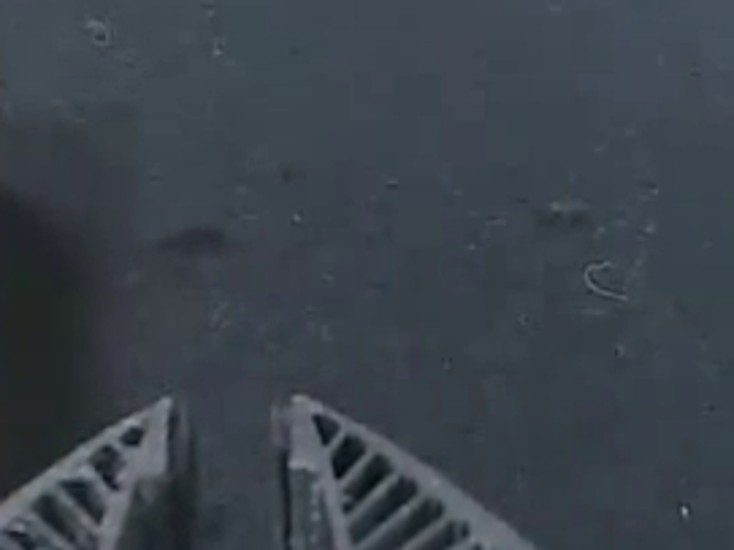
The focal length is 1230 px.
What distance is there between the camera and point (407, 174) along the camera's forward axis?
29.4cm

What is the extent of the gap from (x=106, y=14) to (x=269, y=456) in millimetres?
142

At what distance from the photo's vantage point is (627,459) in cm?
25.1

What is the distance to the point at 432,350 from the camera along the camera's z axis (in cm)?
26.2

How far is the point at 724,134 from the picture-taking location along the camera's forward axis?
1.030ft

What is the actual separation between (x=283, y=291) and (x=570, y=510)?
0.249 ft

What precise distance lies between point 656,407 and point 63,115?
15.5 centimetres

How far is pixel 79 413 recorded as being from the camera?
0.804ft

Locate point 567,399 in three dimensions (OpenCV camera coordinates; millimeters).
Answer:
(41, 26, 258)

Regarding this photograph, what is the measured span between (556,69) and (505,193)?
0.049 m

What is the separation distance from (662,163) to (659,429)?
0.078 m

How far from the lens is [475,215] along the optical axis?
28.8 centimetres

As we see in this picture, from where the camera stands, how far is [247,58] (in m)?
0.316

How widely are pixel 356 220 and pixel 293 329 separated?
3.4cm

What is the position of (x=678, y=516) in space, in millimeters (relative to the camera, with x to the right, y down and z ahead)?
(60, 47, 244)

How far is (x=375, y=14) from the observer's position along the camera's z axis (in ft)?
1.087

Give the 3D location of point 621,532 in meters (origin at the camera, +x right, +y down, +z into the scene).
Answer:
(0.048, 0.049, 0.240)

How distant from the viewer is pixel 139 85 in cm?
30.7
